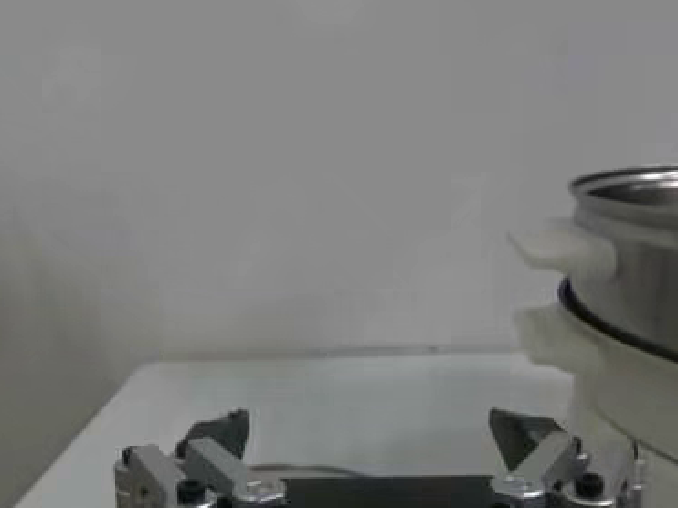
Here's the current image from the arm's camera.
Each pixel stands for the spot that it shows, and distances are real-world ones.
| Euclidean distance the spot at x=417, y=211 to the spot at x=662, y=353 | 39.6 cm |
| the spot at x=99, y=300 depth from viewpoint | 70.9 cm |
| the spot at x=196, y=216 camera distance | 67.8 cm |
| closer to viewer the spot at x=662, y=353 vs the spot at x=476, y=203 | The spot at x=662, y=353 |
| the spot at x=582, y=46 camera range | 61.1 cm |
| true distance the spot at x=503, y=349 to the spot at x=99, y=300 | 47.6 cm |
